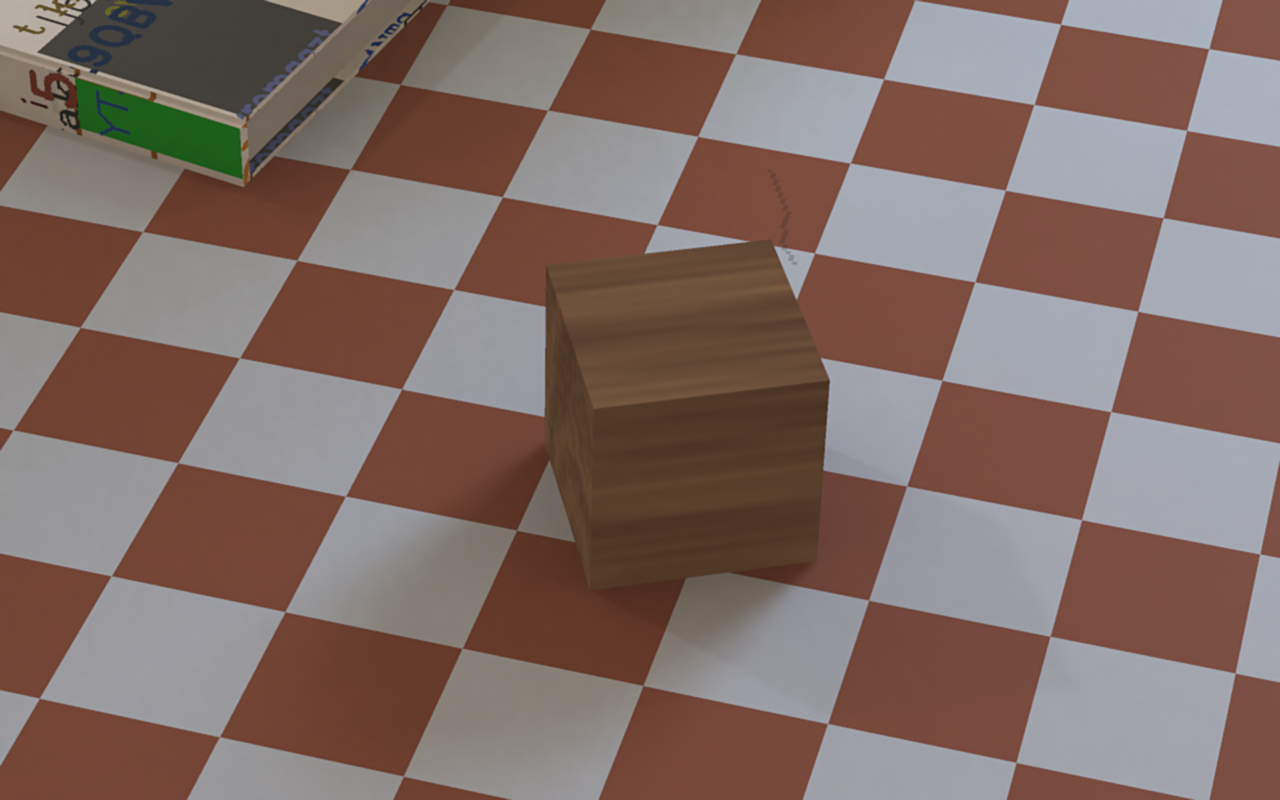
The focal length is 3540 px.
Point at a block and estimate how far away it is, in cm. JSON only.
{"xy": [684, 413], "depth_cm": 45.5}
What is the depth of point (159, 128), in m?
0.541
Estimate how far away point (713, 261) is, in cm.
47.6
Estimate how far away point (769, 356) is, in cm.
46.0
